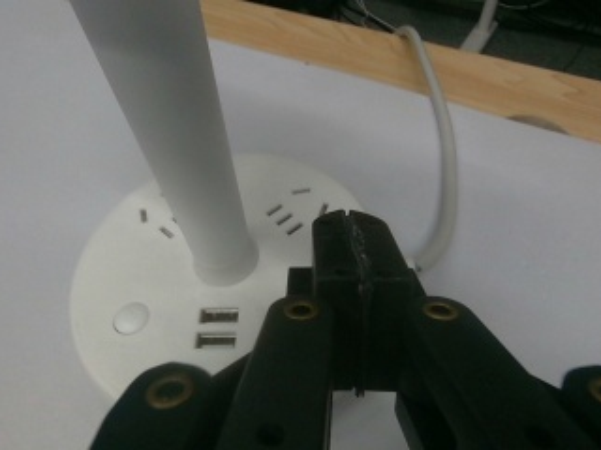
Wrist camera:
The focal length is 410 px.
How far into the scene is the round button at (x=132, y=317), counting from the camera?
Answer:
About 141 millimeters.
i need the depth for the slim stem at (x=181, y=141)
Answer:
About 97 millimeters.
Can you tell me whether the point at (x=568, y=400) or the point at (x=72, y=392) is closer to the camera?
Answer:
The point at (x=568, y=400).
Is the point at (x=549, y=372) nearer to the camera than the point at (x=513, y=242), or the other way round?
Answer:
The point at (x=549, y=372).
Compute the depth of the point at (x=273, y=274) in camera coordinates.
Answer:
About 147 millimeters.
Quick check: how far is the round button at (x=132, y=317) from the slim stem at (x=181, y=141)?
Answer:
About 74 millimeters.
